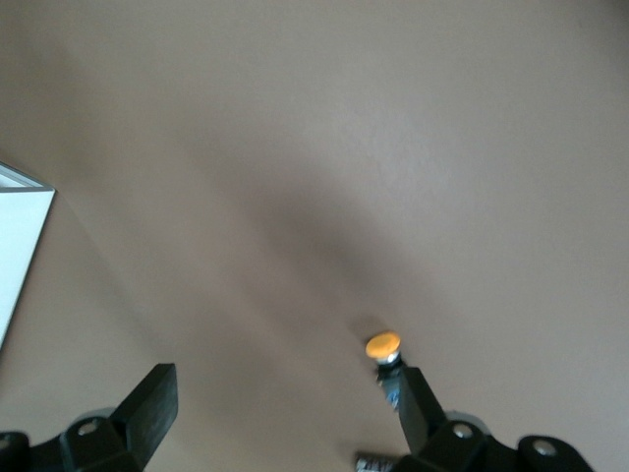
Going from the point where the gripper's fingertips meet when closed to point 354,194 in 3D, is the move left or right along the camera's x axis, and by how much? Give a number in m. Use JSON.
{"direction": "right", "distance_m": 0.051}

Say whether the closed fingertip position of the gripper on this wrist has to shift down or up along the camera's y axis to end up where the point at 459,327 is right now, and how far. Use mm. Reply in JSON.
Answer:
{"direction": "down", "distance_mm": 42}

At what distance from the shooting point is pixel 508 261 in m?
0.41

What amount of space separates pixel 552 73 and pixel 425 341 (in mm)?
308

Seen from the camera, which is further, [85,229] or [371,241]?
[85,229]

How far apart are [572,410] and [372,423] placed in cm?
22.5

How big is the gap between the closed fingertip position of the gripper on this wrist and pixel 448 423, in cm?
7.4

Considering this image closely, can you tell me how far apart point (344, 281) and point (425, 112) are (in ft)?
0.66

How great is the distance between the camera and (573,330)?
1.348ft

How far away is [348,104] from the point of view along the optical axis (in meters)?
0.40

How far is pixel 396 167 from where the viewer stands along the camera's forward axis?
1.330 feet

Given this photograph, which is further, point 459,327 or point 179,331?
point 179,331

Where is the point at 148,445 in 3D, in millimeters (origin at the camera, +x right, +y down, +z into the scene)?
(-55, 68, 123)

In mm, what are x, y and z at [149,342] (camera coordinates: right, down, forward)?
(-209, 132, 474)

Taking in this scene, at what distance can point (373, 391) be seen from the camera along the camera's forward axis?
0.45 meters

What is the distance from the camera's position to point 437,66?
38.4 cm

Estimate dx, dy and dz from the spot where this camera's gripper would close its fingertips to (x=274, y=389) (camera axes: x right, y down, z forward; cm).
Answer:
(-4.1, 12.7, 30.0)

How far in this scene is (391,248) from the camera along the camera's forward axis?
42.0cm

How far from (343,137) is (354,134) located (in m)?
0.01

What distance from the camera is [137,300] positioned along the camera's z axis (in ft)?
1.53

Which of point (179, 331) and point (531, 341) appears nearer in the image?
point (531, 341)

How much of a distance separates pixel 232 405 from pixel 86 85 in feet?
1.37

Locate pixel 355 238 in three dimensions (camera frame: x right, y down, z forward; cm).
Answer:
(4.2, 0.1, 42.3)

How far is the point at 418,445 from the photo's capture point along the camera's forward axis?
0.12m

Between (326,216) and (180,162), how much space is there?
0.18 metres

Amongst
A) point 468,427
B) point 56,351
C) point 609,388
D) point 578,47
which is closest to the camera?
point 468,427

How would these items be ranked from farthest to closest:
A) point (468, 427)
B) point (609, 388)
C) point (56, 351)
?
point (56, 351) → point (609, 388) → point (468, 427)
